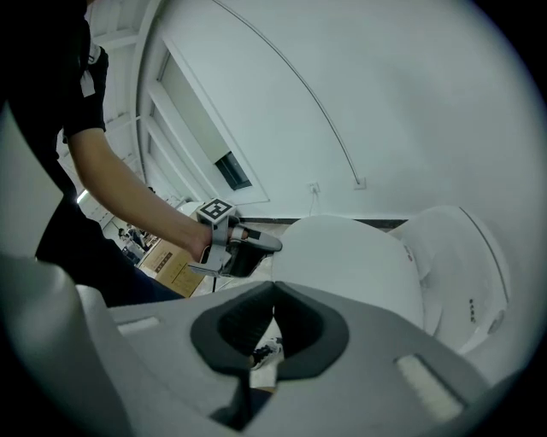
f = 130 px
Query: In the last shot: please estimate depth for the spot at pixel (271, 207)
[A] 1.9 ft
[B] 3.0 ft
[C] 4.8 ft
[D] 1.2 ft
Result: C
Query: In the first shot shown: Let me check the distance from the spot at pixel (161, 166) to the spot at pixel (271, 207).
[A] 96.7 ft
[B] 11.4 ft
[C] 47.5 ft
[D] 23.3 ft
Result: B
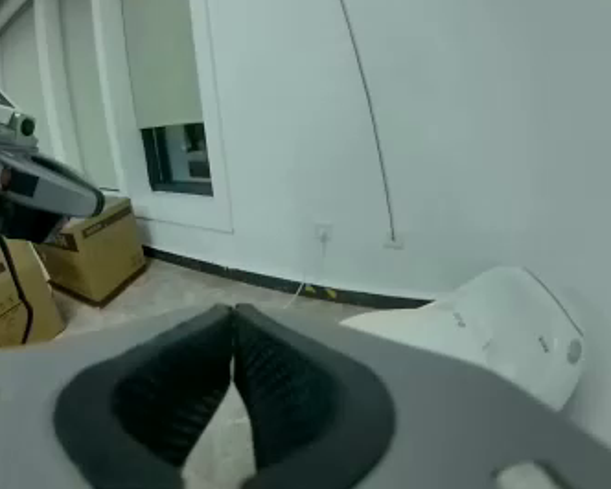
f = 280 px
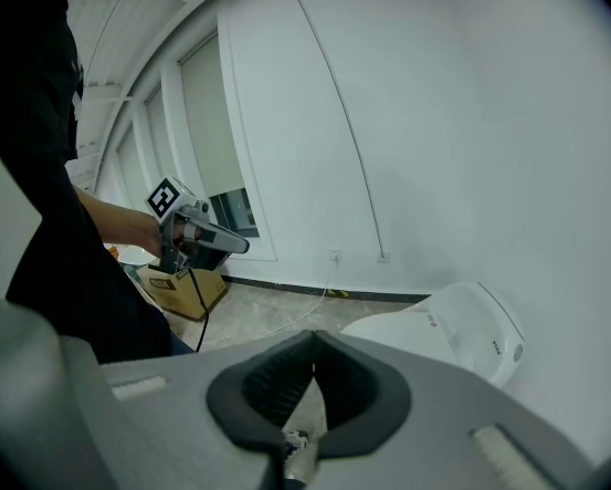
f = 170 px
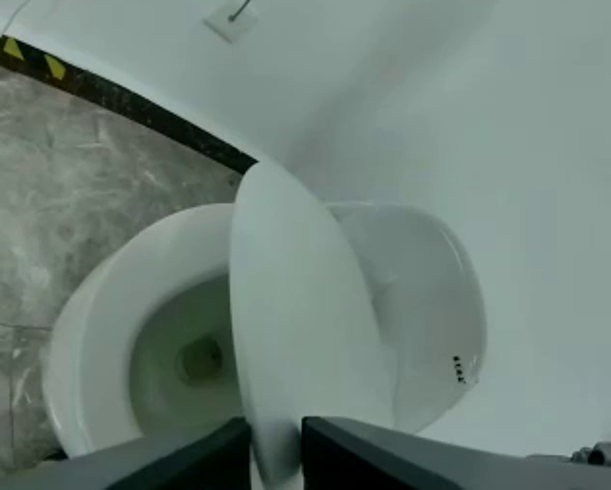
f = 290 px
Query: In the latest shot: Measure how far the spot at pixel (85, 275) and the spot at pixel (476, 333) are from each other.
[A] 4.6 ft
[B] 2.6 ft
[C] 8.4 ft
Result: B
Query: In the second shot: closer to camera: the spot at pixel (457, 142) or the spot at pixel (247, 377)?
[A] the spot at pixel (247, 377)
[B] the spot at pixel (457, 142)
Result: A
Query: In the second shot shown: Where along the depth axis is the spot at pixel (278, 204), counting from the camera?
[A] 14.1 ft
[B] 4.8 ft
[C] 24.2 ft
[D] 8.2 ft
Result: B
